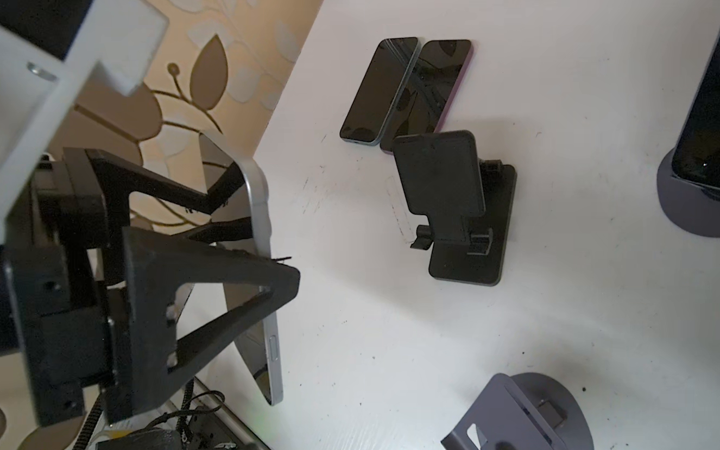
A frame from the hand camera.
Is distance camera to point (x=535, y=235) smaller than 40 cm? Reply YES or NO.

YES

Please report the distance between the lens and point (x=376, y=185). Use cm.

44.9 cm

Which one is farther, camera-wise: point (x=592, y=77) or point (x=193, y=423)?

Point (x=193, y=423)

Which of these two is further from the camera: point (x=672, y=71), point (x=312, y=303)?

Point (x=312, y=303)

